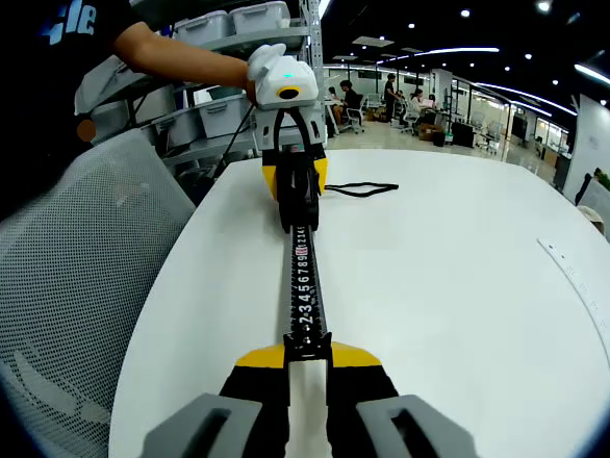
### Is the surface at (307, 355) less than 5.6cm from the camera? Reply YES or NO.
NO

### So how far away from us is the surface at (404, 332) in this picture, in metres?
Roughly 0.150m from the viewpoint.

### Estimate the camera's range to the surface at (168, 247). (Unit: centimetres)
29.3cm.

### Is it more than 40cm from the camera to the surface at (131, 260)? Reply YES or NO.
NO

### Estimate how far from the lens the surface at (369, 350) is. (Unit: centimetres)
Somewhere near 14.2cm.

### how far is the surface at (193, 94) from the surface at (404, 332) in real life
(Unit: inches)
roughly 128.2in

